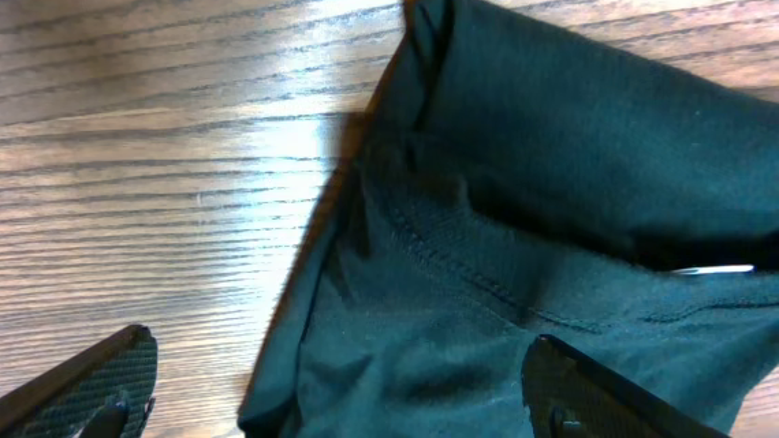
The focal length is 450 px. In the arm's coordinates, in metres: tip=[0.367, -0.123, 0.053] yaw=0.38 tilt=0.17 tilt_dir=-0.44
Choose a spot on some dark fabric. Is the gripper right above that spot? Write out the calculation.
Dark fabric: at (565, 173)
Spot straight below the gripper: (319, 195)
Offset right in the picture ≈ 0.073 m
Offset up in the picture ≈ 0.014 m
Picture right, in the arm's axes = (cos(yaw), sin(yaw)) = (cos(0.38), sin(0.38)) = (0.929, 0.371)
Picture up, in the arm's axes = (-sin(yaw), cos(yaw)) = (-0.371, 0.929)
Move = offset right · picture right + offset up · picture up = 0.073 · (0.929, 0.371) + 0.014 · (-0.371, 0.929) = (0.063, 0.040) m
Target = tip + move = (0.367, -0.123) + (0.063, 0.040) = (0.430, -0.083) m
Distance to move = √(0.063² + 0.040²) = 0.075 m
Lined up (within 0.02 m)? 0.075 ≥ 0.02, so no
